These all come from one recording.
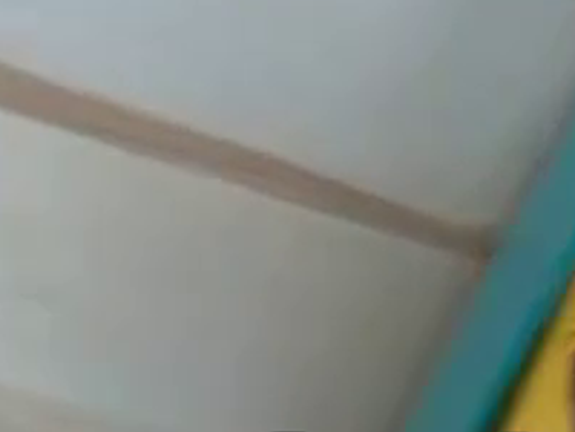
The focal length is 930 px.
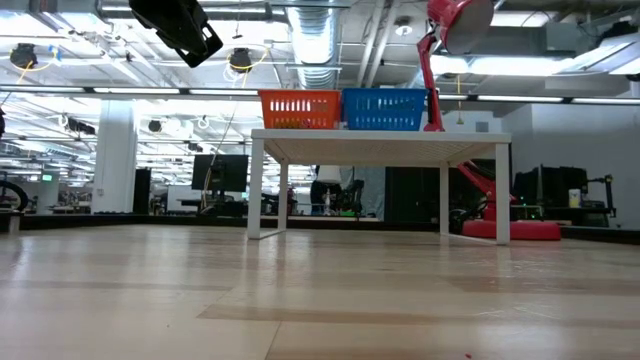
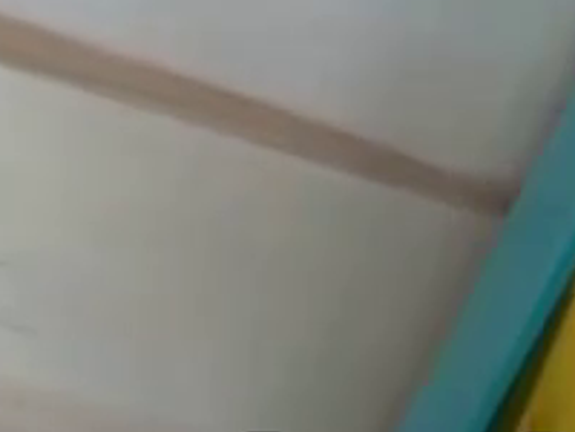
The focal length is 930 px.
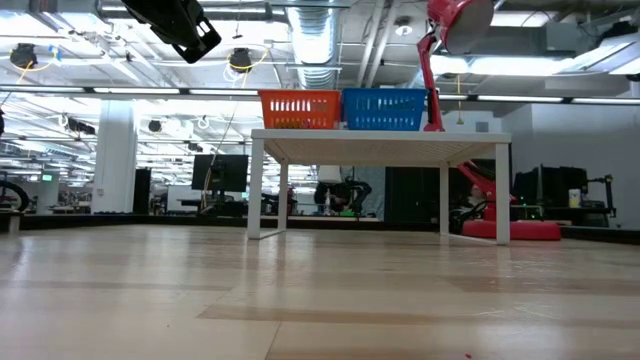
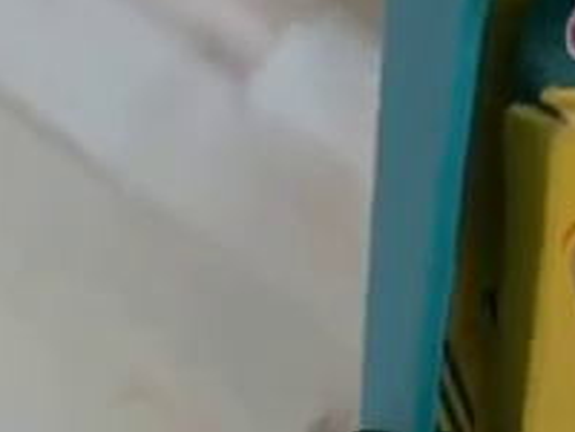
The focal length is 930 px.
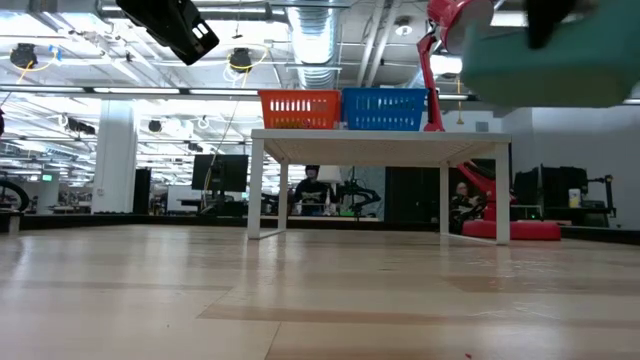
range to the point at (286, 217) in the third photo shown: 13.2 centimetres.
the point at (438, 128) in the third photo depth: 13.0 centimetres.
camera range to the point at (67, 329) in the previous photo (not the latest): 28.5 centimetres.
